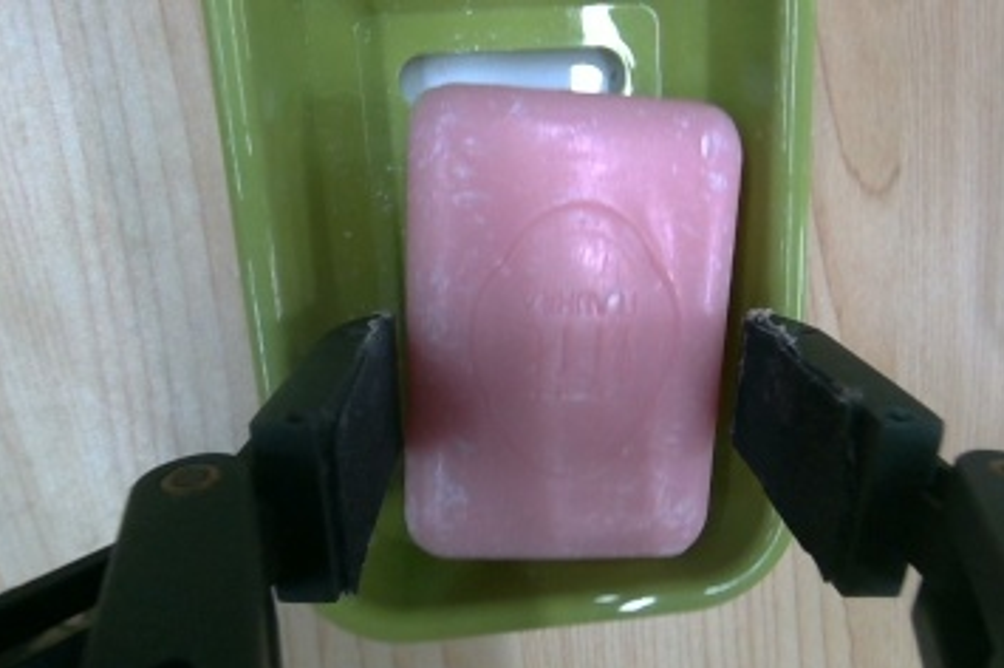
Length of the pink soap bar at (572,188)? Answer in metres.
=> About 0.069 metres.
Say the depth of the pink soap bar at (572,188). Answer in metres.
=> About 0.075 metres.
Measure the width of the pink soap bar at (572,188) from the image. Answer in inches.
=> About 1.6 inches.
